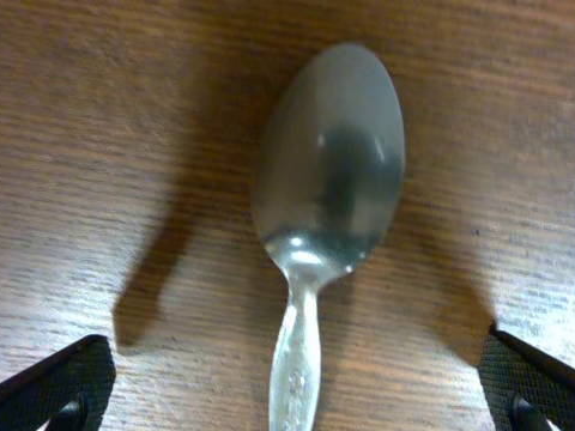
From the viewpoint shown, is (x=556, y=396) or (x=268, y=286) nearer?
(x=556, y=396)

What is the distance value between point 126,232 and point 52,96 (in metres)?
0.033

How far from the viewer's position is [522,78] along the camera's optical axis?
0.074m

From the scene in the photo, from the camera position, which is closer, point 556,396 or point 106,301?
point 556,396

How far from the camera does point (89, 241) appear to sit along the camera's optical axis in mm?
93

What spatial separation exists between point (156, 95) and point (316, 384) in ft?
0.240

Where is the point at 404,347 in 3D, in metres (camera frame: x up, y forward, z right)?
(-0.033, 0.097, 0.029)

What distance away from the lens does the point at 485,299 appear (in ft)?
0.298

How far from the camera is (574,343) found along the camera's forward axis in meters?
0.093

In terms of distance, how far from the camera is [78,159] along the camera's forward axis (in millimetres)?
87

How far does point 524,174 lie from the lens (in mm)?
80

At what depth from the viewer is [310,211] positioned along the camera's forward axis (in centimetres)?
7.0

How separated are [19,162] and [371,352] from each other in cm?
9.4

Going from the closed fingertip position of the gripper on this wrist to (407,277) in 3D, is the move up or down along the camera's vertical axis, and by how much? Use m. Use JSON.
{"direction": "up", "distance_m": 0.020}

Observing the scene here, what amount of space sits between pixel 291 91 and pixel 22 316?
0.090 m

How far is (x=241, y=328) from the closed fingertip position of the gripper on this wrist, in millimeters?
15

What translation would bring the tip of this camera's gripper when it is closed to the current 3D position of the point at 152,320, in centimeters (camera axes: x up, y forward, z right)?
(0.7, 0.4, -3.6)

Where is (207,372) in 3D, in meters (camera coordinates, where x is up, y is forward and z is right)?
(-0.042, 0.104, -0.021)

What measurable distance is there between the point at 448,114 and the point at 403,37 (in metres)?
0.018

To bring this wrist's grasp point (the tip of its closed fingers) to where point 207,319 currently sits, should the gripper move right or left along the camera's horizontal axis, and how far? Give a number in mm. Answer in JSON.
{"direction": "left", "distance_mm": 22}

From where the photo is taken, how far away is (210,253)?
0.092 m

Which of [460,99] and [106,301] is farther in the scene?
[106,301]

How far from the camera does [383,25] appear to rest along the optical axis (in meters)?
0.073

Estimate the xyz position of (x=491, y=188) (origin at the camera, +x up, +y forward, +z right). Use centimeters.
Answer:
(0.6, 8.2, 4.4)

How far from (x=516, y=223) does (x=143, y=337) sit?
0.095 meters
